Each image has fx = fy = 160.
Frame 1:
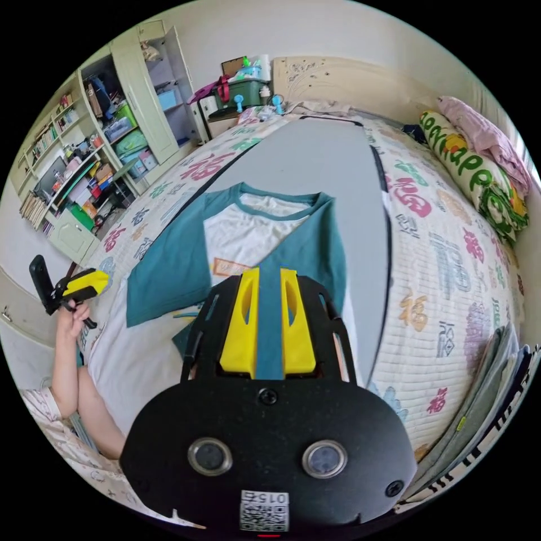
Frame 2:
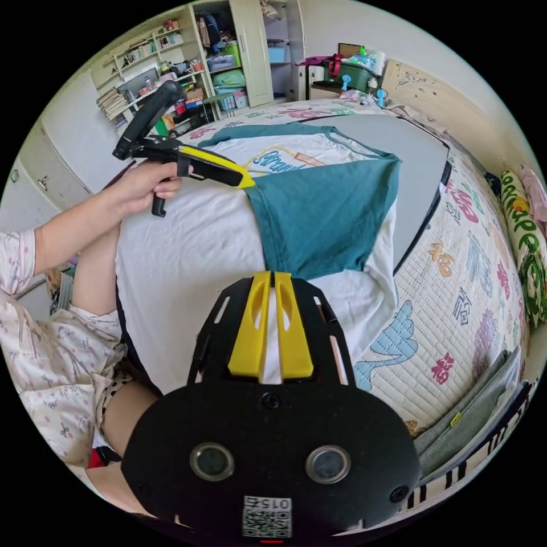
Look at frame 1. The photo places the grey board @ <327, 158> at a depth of five hundred twenty-five millimetres.
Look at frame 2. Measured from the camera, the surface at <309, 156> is three hundred sixty-six millimetres away.
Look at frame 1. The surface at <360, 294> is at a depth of two hundred eighty millimetres.
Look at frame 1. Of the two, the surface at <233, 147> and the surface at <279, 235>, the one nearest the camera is the surface at <279, 235>.
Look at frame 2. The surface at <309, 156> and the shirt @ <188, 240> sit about three hundred eighty-two millimetres from each other.
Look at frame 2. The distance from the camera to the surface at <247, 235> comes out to two hundred eighty-six millimetres.
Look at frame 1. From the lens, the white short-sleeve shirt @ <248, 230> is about three hundred eighty-one millimetres away.
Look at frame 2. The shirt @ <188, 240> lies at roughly two hundred ninety-seven millimetres from the camera.
